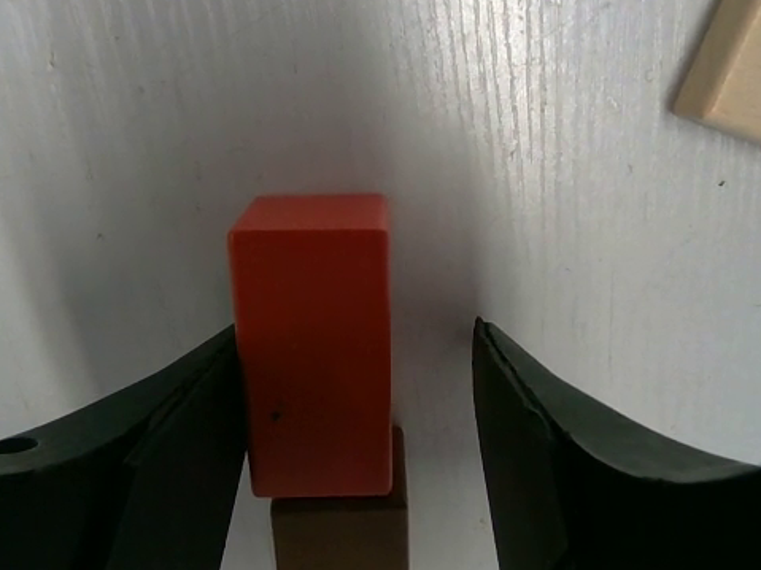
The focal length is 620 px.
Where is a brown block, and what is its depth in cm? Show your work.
Pixel: (339, 548)
Edge pixels: (274, 535), (407, 532)
Span in the image = √((407 - 274)² + (535 - 532)²) = 133 px
True span ≈ 2.9 cm
Depth = focal length × true span / span in the image = 620 × 2.9 / 133 = 13.5 cm
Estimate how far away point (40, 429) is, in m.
0.083
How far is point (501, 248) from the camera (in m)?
0.146
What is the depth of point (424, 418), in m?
0.160
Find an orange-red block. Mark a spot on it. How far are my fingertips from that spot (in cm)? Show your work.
Where the fingertips would meet: pixel (364, 334), depth ≈ 14.9 cm
Orange-red block: pixel (307, 256), depth ≈ 11.1 cm
Forward = object depth - fingertip depth = 11.1 - 14.9 = -3.8 cm
Right of the fingertips ≈ -0.9 cm
Down from the fingertips ≈ -1.8 cm
Straight-line distance = √(forward² + right² + down²) = √((-3.8)² + (-0.9)² + (-1.8)²) = 4.3 cm
